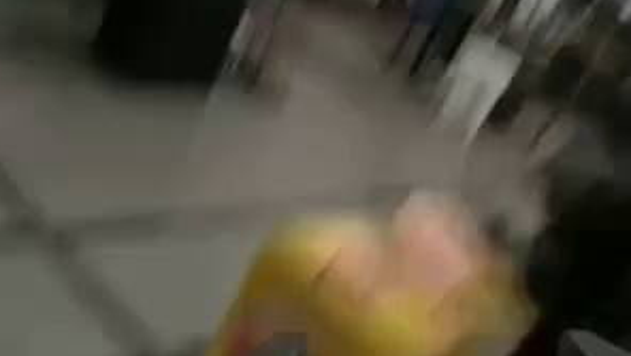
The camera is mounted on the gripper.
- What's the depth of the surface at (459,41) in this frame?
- The surface at (459,41) is at a depth of 534.7 cm.
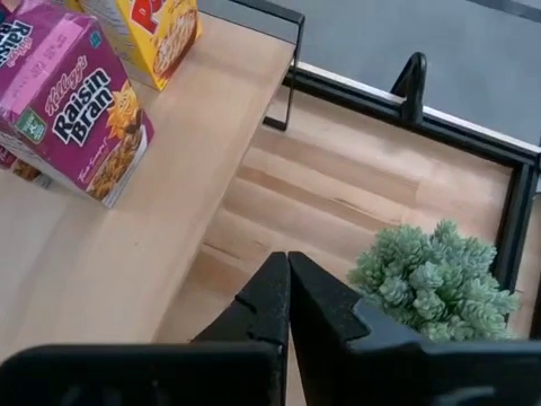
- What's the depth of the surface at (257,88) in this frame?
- The surface at (257,88) is at a depth of 31.1 cm.
